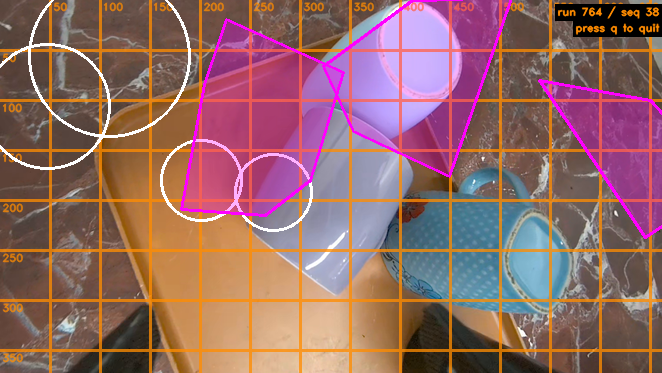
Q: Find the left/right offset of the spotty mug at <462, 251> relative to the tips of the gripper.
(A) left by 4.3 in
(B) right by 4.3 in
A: (B) right by 4.3 in
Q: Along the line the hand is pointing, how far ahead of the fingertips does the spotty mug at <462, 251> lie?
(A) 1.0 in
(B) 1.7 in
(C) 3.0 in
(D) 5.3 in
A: (C) 3.0 in
